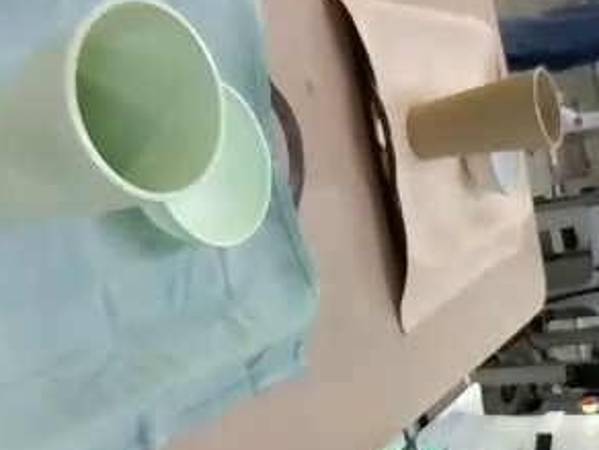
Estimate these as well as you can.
Input: The mint tumbler at x=70, y=124 closer than 400 mm to the lens?
Output: Yes
Input: Could you work out the distance between the surface at x=444, y=446 and the mint tumbler at x=70, y=124?
Output: 940 mm
Input: What's the spatial distance between the surface at x=197, y=128 and the surface at x=232, y=212?
Output: 157 mm
